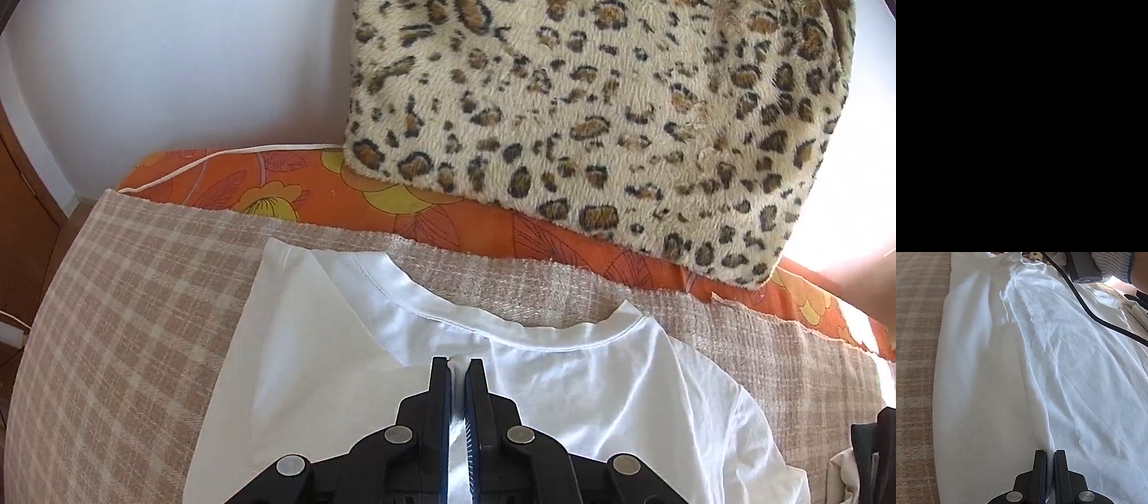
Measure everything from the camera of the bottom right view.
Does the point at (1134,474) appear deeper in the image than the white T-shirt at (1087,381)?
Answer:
no
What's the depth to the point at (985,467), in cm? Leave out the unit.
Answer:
11.5
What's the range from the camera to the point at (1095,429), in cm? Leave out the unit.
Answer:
16.1
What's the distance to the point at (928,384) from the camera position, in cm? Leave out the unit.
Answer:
15.0
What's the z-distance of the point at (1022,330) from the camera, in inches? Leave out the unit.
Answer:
8.5
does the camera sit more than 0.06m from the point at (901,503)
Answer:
yes
